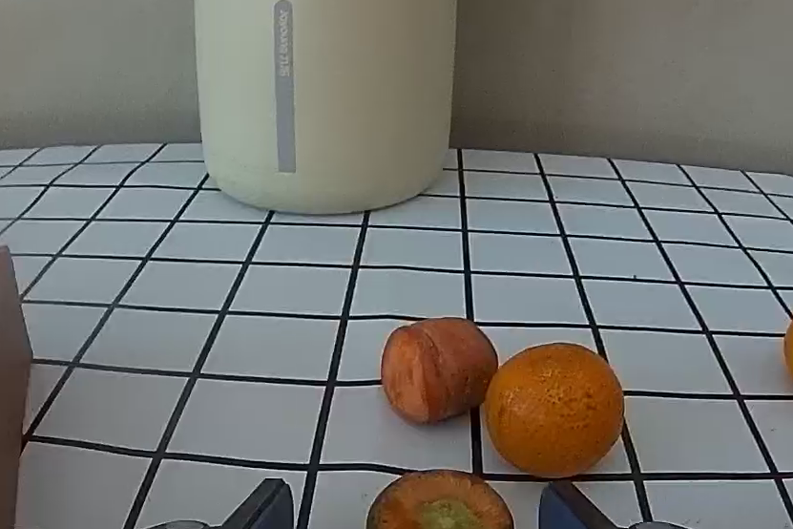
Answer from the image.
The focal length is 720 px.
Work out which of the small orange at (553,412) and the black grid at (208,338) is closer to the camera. small orange
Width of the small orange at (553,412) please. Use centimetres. 3.8
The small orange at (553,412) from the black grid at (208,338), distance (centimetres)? 13.2
